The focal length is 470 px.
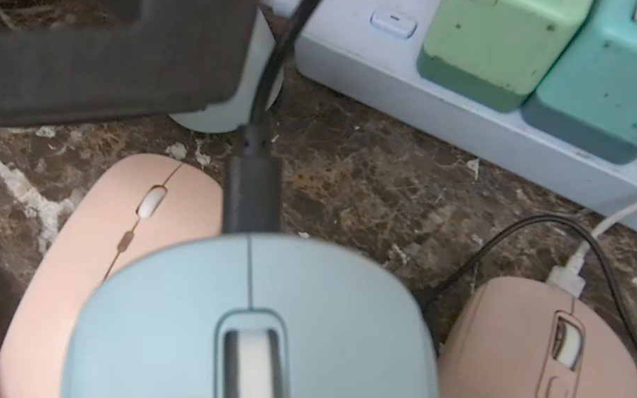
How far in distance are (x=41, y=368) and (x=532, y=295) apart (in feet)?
0.566

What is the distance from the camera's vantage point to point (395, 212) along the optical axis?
20.7 cm

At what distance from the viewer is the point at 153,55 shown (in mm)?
63

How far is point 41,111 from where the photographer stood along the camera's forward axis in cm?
5.7

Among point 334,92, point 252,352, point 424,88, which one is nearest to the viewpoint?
point 252,352

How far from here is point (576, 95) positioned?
0.561 feet

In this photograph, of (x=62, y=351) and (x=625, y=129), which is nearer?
(x=62, y=351)

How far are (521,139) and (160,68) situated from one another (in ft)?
0.537

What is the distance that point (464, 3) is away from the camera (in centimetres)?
16.3

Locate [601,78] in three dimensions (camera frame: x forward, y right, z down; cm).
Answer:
(16.3, 8.5, -3.4)

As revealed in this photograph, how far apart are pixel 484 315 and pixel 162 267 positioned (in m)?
0.131

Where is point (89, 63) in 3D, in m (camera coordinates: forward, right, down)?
(0.059, -0.030, -0.016)

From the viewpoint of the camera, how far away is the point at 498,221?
0.209 meters

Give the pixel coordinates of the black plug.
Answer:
(253, 183)

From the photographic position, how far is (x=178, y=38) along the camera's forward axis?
0.210 feet

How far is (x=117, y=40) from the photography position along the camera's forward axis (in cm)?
6.0

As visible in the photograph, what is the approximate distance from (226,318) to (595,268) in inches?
7.32

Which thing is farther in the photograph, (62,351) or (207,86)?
(62,351)
